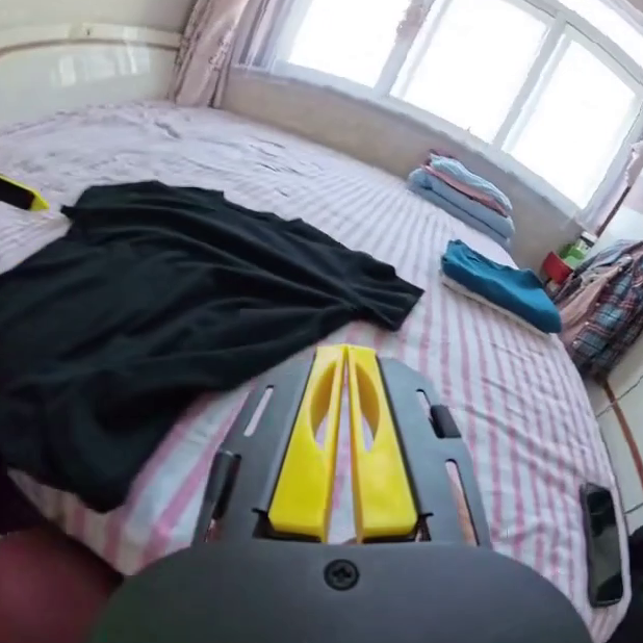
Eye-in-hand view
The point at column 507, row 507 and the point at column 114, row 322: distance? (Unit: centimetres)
59.1 centimetres

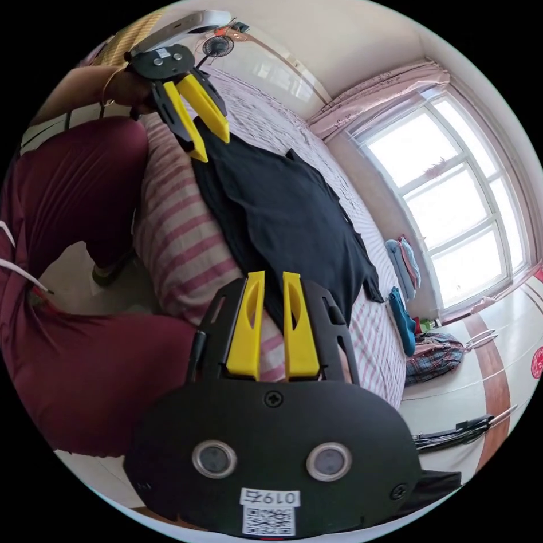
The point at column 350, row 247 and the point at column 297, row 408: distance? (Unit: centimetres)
66.7 centimetres

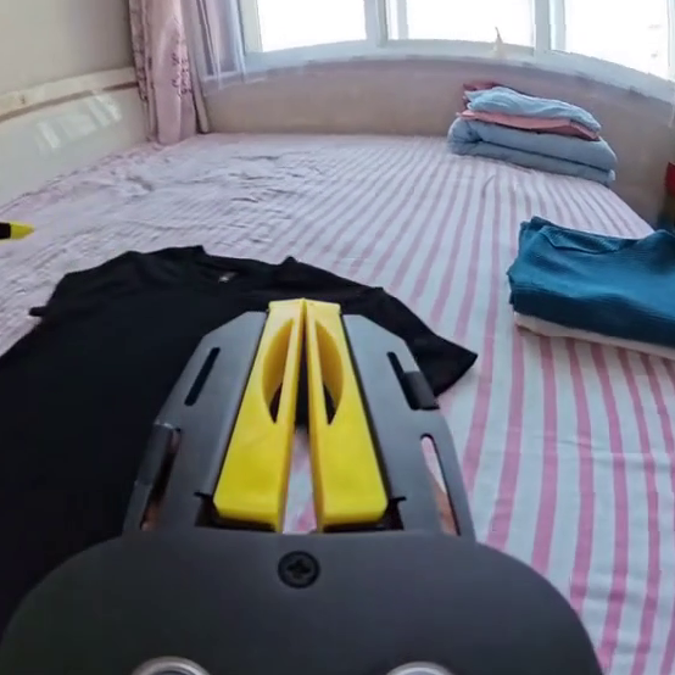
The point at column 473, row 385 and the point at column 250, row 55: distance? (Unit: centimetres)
271.9 centimetres

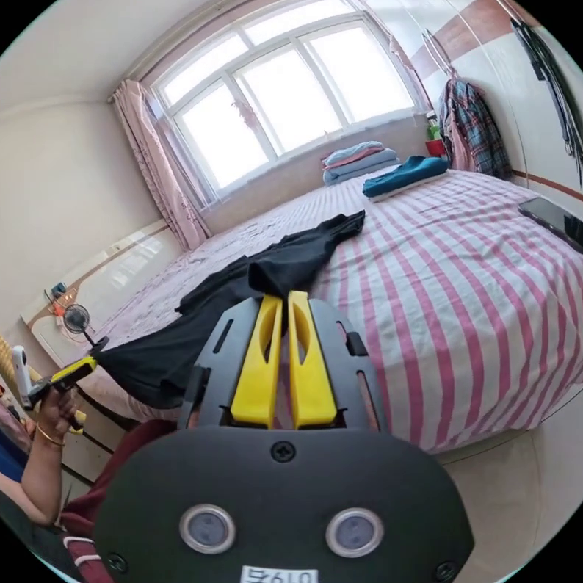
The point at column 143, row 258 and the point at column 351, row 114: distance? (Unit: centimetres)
316.2 centimetres

